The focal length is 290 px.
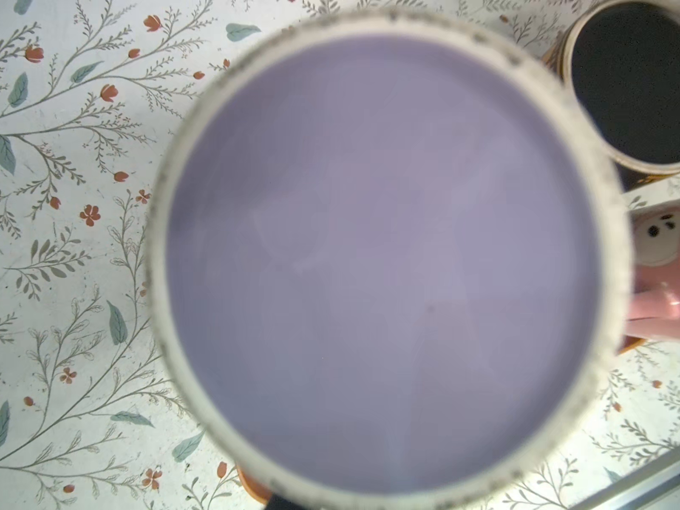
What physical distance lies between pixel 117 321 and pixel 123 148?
0.465 feet

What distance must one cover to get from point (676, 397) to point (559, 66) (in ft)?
0.990

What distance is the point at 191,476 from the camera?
9.06 inches

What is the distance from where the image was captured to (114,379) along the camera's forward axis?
0.235 m

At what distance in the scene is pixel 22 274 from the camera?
24.1 centimetres

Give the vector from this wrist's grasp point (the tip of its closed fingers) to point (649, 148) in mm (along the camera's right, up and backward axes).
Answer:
(170, 106, -61)

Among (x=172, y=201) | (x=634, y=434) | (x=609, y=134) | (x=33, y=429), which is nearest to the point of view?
(x=172, y=201)

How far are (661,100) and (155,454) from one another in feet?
1.345

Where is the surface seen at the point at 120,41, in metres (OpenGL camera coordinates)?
(-0.203, 0.185, -0.267)

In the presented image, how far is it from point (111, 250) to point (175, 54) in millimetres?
177

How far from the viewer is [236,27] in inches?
10.81

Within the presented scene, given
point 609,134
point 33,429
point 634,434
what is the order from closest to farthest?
1. point 609,134
2. point 33,429
3. point 634,434

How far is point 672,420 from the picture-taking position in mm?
253

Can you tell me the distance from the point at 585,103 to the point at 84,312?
14.91 inches

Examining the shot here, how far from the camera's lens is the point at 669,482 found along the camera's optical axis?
0.246m

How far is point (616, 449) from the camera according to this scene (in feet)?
0.814

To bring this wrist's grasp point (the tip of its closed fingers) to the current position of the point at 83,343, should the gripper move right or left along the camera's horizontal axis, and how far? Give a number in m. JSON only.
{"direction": "left", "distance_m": 0.211}

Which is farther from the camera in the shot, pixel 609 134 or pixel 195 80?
pixel 195 80

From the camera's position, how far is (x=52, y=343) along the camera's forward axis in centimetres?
23.6

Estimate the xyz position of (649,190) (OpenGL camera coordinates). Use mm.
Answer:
(305, 60, -277)

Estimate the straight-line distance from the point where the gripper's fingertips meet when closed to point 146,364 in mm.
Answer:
218

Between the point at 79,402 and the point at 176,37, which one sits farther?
the point at 176,37

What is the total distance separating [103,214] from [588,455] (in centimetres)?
46.5

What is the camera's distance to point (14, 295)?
239 mm

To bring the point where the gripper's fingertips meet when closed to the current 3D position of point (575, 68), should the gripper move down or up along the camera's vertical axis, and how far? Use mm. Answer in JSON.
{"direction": "up", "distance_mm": 149}

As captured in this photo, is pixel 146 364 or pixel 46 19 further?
pixel 46 19

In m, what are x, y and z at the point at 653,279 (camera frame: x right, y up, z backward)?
(0.180, -0.013, -0.162)
